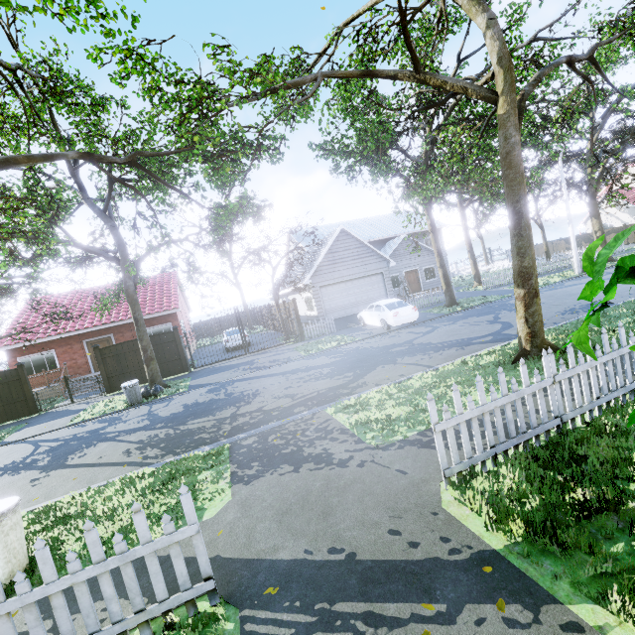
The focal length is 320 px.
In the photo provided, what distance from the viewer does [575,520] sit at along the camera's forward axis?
2980 millimetres

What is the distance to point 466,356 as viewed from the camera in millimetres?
9188

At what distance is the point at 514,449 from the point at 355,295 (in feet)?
60.9

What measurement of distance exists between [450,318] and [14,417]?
21.6m

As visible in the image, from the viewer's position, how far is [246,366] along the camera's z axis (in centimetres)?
1556

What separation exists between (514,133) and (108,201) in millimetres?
15754

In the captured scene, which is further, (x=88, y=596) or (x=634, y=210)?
(x=634, y=210)

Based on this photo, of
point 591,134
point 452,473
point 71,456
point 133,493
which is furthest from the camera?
point 591,134

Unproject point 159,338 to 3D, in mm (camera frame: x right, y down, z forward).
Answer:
(-8434, 1137, 16922)

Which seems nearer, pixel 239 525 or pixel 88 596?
pixel 88 596

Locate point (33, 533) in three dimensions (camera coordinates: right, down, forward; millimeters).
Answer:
(-4484, 3404, 5008)

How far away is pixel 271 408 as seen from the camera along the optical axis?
879cm

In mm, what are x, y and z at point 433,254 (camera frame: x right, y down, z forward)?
(10962, -5975, 30109)

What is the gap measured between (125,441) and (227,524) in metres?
6.35

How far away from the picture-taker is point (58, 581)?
2.68 m

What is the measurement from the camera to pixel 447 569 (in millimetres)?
2820

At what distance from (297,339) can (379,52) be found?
14.2 meters

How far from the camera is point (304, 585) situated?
3.02 metres

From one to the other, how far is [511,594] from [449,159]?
11.2 meters

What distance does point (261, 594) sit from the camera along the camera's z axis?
3037mm

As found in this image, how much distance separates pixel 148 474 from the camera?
21.0 ft

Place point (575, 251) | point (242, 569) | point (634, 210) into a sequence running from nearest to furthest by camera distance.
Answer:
point (242, 569)
point (575, 251)
point (634, 210)

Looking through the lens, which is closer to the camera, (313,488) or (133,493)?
(313,488)
